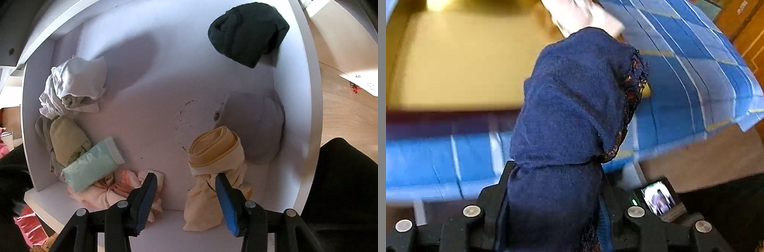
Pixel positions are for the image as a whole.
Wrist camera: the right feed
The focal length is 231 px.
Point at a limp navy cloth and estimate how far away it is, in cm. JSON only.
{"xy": [569, 107], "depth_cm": 9.6}
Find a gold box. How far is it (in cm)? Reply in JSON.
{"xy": [464, 55], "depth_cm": 27.5}
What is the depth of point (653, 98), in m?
0.311
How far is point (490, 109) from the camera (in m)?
0.192
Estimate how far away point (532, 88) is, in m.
0.105
